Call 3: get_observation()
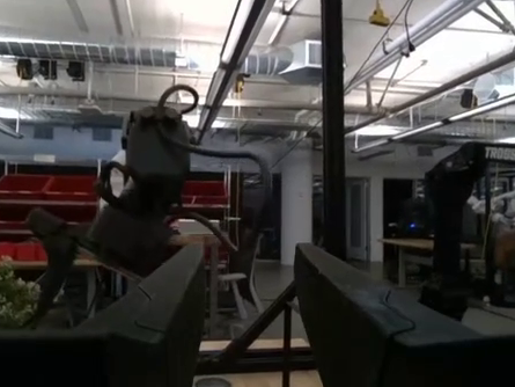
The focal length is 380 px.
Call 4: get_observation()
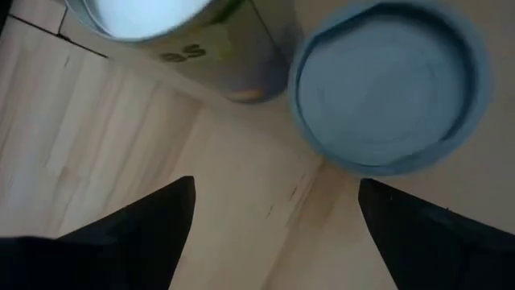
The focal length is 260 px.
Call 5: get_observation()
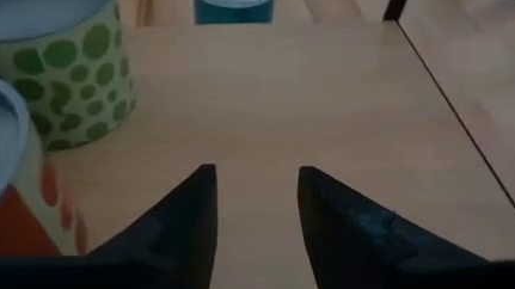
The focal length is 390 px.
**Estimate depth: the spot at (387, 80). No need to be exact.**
0.2 m

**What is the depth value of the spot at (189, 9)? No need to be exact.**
0.3 m

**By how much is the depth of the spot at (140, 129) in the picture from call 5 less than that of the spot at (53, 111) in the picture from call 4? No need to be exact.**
0.1 m

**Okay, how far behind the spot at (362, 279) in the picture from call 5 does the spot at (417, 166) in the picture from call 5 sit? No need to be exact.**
0.1 m

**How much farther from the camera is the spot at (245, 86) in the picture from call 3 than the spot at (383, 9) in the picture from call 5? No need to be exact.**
3.9 m

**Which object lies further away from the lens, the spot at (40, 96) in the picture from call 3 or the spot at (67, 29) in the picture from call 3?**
The spot at (40, 96) in the picture from call 3

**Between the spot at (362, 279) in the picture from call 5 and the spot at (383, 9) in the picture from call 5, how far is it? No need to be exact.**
0.3 m

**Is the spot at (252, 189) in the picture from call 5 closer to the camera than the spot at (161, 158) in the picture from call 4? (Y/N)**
Y

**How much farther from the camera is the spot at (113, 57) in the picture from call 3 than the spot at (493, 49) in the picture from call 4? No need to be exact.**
3.3 m

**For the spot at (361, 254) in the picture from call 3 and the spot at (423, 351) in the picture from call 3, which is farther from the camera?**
The spot at (361, 254) in the picture from call 3

